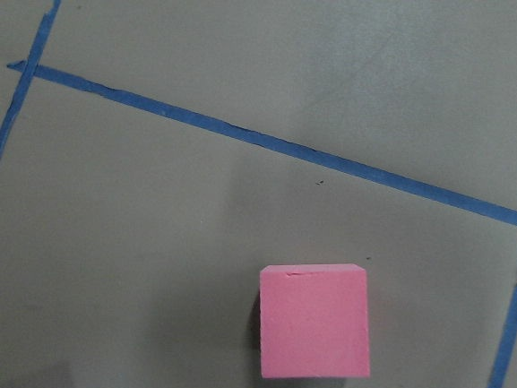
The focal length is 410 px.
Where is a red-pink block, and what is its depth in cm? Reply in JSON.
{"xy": [314, 304], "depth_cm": 23.9}
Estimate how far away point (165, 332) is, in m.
0.300
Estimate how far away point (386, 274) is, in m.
0.298
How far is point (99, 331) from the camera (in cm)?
30.2
